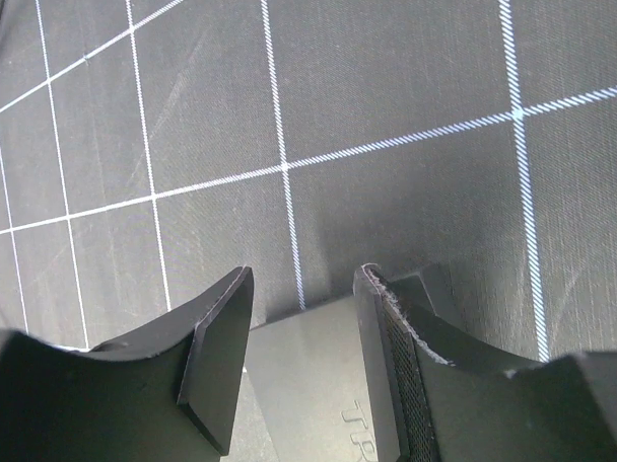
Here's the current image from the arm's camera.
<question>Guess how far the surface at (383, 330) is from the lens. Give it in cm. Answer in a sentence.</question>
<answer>Looking through the camera, the surface at (383, 330) is about 10 centimeters away.</answer>
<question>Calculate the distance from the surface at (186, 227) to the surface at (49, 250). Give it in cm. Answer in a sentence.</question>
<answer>From the surface at (186, 227) to the surface at (49, 250) it is 17 centimeters.</answer>
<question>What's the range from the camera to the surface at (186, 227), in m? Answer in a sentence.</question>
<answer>The range from the camera to the surface at (186, 227) is 0.24 meters.</answer>
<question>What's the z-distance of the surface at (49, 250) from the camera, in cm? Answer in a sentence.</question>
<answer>In camera coordinates, the surface at (49, 250) has a depth of 33 centimeters.</answer>
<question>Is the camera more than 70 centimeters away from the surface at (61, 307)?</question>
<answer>no</answer>
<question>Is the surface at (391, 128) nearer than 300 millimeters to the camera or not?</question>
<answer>yes</answer>
